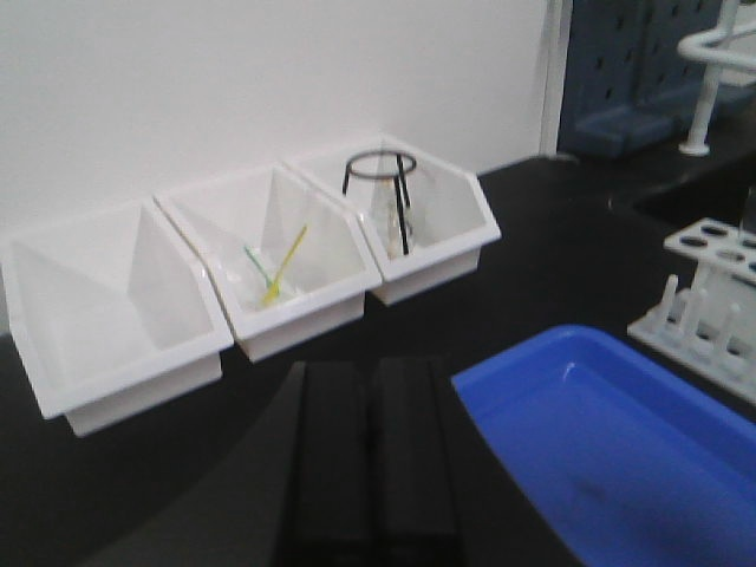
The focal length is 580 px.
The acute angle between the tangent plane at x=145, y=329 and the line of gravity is 88°.
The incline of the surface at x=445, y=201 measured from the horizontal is 86°.
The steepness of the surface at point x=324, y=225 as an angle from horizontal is 81°.
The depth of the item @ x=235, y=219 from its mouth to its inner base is 9.9 cm.
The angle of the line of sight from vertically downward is 56°.
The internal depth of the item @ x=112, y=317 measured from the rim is 10.3 cm.
